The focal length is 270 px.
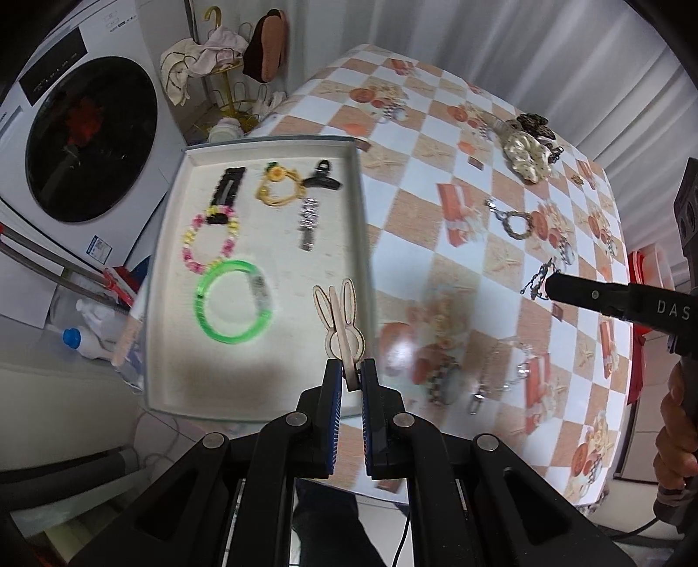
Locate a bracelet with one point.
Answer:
(517, 223)

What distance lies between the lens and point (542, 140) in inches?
14.53

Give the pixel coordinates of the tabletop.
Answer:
(415, 210)

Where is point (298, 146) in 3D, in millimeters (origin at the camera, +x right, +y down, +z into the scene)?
(-64, -179, 280)

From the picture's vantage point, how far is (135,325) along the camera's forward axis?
22.4 cm

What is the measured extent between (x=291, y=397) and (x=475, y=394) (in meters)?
0.186

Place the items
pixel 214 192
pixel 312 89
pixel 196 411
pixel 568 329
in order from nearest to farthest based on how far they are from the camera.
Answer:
pixel 196 411 → pixel 214 192 → pixel 568 329 → pixel 312 89

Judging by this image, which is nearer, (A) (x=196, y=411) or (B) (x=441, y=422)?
(A) (x=196, y=411)

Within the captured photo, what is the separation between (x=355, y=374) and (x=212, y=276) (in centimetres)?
18.3

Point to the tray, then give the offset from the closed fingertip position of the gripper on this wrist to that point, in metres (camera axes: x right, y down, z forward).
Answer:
[357,210], offset (0.006, -0.124, 0.135)

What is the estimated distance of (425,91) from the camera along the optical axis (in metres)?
0.390

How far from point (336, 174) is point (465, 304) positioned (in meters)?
0.210

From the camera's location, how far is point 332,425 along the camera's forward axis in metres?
0.080

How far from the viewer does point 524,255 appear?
307 mm

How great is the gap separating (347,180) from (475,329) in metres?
0.221

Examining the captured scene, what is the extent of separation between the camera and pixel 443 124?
0.362 meters

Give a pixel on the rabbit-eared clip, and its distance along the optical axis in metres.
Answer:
(339, 321), 0.139 metres

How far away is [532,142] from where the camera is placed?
328mm

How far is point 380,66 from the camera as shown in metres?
0.397

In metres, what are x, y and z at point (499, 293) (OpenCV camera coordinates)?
(0.175, -0.005, 0.286)

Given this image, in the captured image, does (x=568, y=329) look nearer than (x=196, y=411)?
No

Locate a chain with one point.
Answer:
(502, 380)
